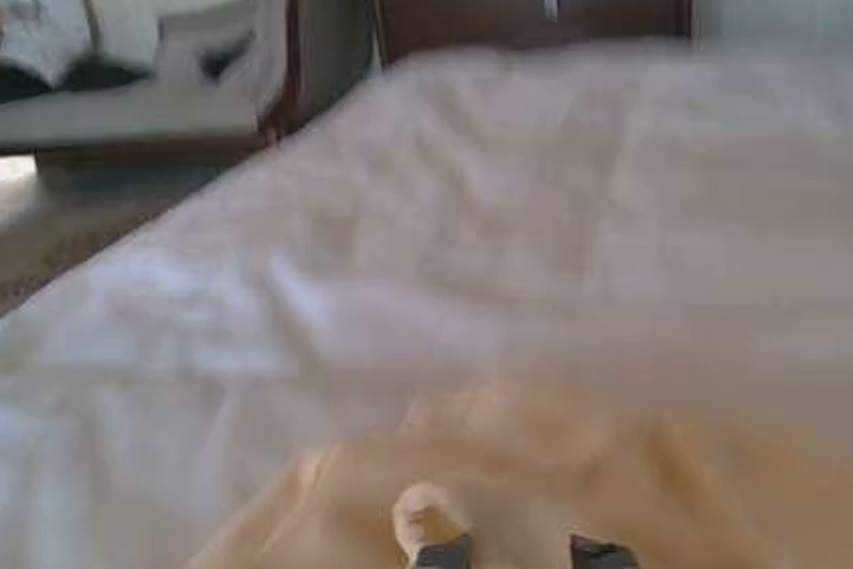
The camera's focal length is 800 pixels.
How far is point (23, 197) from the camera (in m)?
3.617
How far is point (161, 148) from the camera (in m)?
3.176
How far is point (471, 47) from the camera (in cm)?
295.0
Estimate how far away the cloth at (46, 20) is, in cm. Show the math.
True span: about 37.4 cm
Opposite edges: (2, 31), (87, 10)
Span in the image = sqrt((87 - 2)^2 + (31 - 10)^2) = 88 px
Distance = focal length * true span / span in the image = 800 * 37.4 / 88 = 340.0 cm
